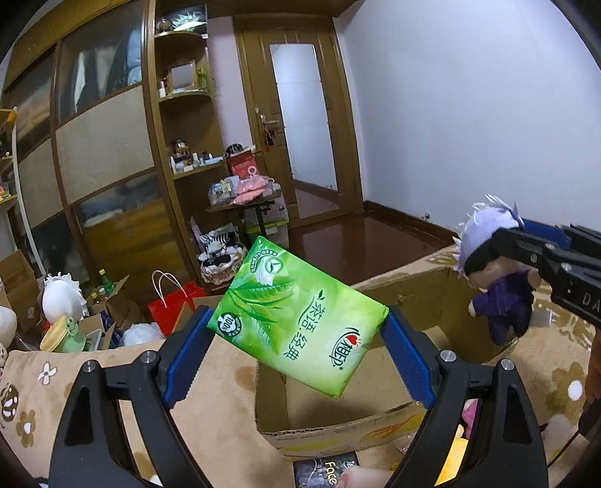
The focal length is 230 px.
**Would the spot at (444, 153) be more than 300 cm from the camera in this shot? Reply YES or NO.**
NO.

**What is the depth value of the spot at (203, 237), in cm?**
The depth of the spot at (203, 237) is 129.3 cm.

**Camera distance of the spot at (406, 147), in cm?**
Along the camera's viewing axis, the spot at (406, 147) is 149.3 cm out.

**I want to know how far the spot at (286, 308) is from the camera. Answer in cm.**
The z-distance from the camera to the spot at (286, 308) is 10.0 cm.

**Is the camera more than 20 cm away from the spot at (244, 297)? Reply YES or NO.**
NO.

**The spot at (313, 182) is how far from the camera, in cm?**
The spot at (313, 182) lies at roughly 203.3 cm from the camera.

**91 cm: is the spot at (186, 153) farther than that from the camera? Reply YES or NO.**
YES.

